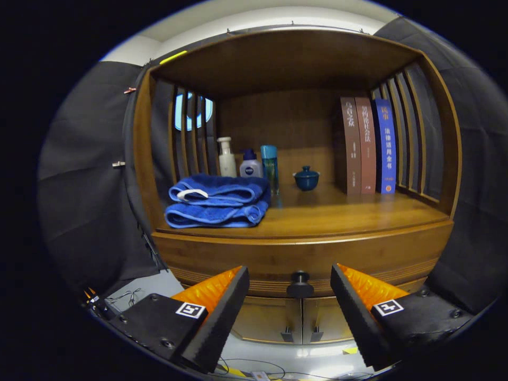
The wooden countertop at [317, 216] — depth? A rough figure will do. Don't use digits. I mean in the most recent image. ten inches
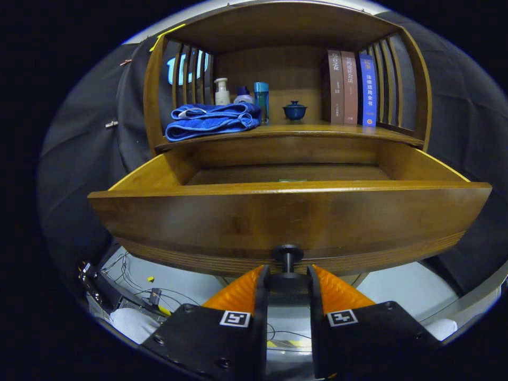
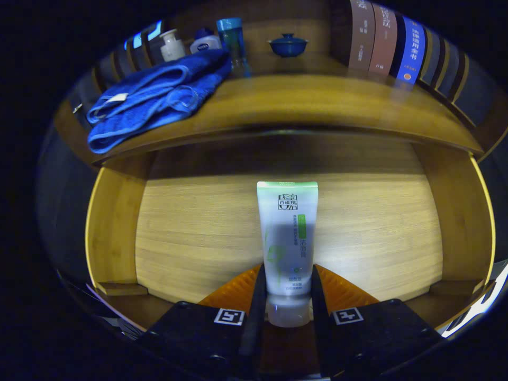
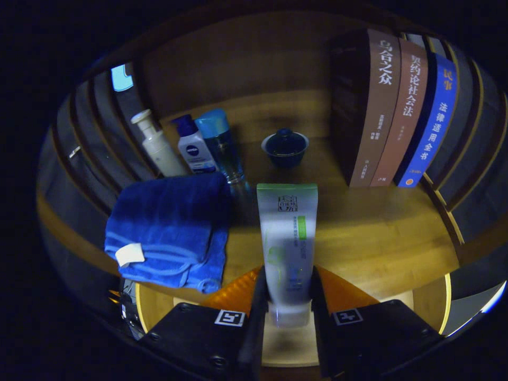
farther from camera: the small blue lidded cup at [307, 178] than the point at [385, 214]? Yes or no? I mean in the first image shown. yes
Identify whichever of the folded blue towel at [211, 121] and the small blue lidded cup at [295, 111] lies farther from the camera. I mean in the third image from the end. the small blue lidded cup
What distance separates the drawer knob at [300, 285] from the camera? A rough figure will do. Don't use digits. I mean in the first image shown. eight inches
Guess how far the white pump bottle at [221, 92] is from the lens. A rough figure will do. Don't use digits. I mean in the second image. seventeen inches
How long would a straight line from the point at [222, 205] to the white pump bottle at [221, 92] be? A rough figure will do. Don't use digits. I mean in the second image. eighteen inches
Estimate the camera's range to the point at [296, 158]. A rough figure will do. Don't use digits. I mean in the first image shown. twenty-one inches
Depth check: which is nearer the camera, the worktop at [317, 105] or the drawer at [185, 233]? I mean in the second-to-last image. the worktop
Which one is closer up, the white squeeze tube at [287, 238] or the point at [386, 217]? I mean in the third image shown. the white squeeze tube at [287, 238]
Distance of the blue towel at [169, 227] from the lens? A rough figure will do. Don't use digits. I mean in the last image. seven inches
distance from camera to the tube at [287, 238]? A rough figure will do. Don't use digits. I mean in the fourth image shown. four inches
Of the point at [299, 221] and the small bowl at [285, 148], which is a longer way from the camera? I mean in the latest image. the small bowl at [285, 148]
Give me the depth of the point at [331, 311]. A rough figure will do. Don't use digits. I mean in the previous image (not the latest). two inches
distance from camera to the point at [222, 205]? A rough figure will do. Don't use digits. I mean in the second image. five inches
